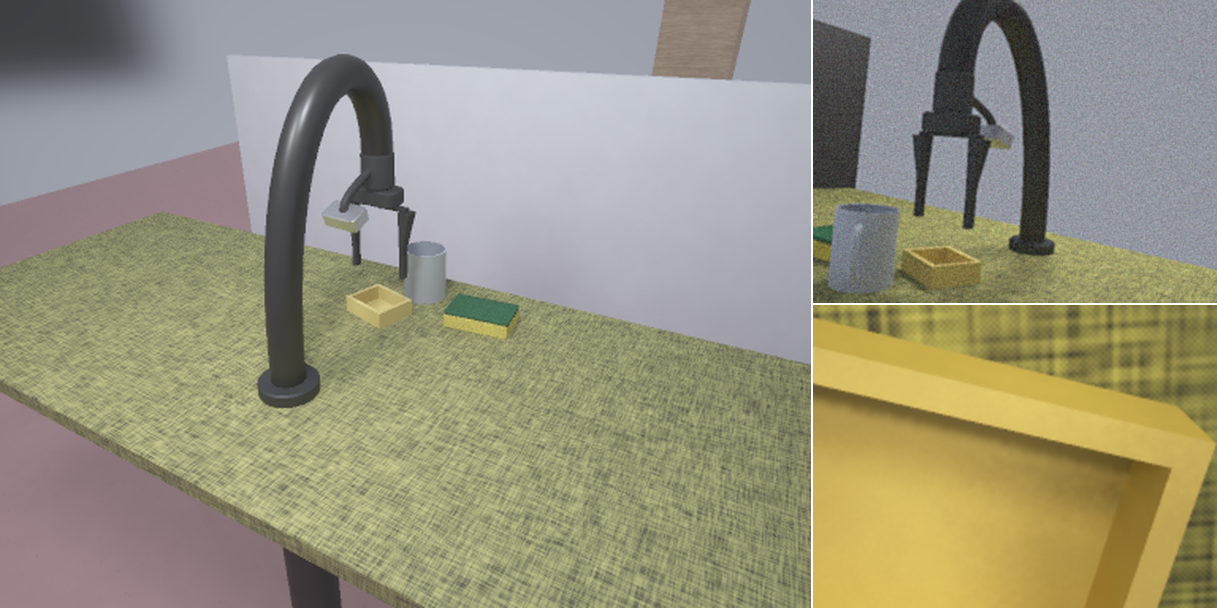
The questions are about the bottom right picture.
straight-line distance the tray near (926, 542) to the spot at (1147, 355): 6.2cm
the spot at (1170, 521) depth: 17.7cm
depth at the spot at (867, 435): 19.3cm
